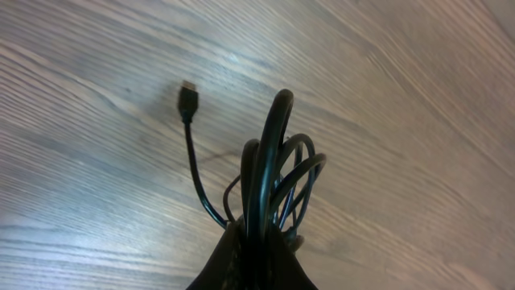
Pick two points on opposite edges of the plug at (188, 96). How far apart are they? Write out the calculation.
Real size ≈ 4.6 cm
Edges: (188, 82), (188, 122)
Size in pixels = 122 − 82 = 40 px
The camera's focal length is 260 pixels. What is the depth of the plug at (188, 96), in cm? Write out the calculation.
Depth = focal length × real size ÷ size in pixels = 260 × 4.6 ÷ 40 = 29.9 cm
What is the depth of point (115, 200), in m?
0.305
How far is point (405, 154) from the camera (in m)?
0.419
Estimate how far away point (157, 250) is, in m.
0.335
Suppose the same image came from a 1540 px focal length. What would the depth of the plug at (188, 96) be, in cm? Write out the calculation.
Depth = focal length × real size ÷ size in pixels = 1540 × 4.6 ÷ 40 = 177.1 cm
